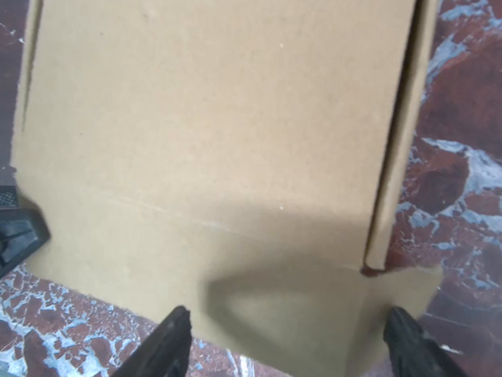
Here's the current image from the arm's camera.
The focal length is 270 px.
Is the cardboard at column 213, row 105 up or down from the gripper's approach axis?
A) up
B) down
A
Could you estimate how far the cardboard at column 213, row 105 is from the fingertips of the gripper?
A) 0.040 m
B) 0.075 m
B
